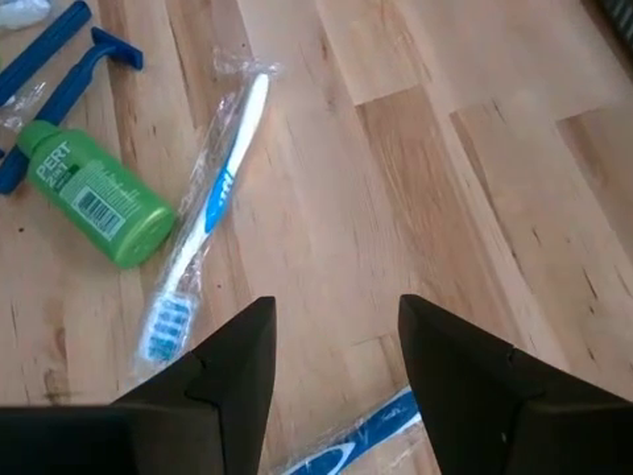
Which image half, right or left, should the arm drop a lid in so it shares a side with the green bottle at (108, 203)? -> left
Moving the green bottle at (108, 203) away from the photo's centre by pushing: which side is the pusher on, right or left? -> right
